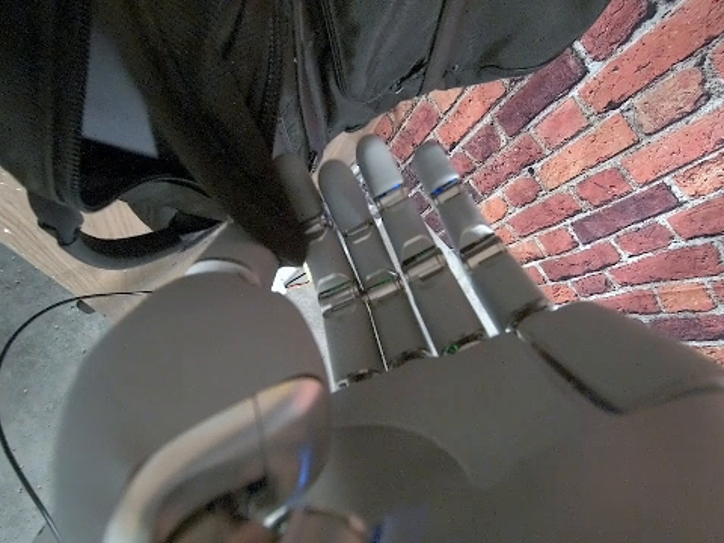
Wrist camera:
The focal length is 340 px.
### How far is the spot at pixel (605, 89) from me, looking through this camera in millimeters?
Approximately 562 mm

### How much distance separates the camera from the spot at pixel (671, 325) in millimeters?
Approximately 707 mm

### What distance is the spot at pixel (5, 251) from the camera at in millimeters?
Approximately 753 mm

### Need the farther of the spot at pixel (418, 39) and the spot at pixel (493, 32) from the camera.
The spot at pixel (493, 32)

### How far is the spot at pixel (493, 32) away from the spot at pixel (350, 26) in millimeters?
Approximately 153 mm

